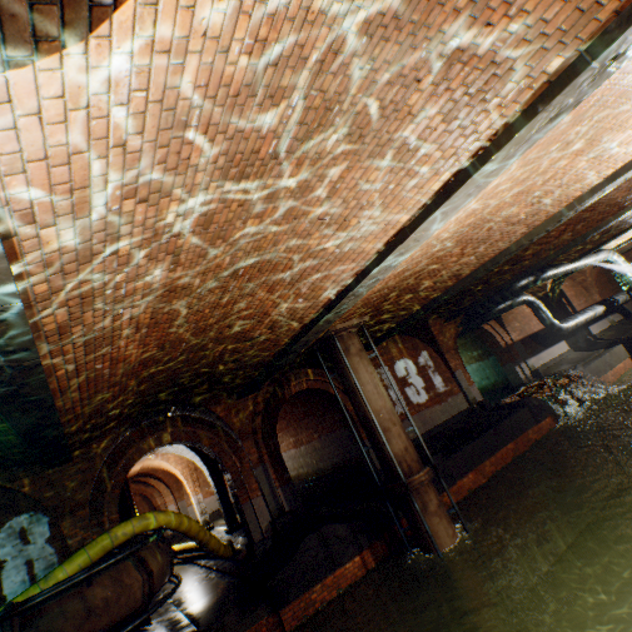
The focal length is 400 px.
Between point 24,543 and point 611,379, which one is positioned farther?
point 611,379

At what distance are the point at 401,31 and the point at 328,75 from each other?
59cm

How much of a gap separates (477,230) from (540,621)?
36.4ft

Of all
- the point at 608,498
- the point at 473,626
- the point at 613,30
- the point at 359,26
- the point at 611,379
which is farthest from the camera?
the point at 611,379

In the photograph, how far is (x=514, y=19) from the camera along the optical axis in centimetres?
308

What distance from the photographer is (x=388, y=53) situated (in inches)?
118

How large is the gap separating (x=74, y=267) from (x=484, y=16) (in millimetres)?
3772

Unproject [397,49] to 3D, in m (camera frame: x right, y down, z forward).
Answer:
(0.61, -2.01, 2.99)

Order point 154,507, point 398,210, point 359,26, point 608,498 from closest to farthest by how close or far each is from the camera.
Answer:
1. point 359,26
2. point 398,210
3. point 608,498
4. point 154,507

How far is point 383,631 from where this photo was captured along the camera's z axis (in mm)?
10190

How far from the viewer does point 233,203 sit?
12.6 ft

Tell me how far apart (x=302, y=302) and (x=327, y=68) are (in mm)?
4431

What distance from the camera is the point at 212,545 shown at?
36.2 ft

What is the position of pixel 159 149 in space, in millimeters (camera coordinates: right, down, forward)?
(-1096, -1166, 2724)

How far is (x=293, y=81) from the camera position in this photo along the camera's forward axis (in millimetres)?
2846

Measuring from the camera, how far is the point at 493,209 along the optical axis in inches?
301

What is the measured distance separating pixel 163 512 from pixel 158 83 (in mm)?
10228

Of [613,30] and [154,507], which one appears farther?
[154,507]

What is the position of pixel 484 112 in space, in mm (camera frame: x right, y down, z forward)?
(1628, -1983, 3900)

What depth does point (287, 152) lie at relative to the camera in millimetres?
3521

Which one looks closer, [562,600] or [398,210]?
[398,210]

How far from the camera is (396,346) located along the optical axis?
17521mm

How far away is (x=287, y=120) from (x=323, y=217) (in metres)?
1.71
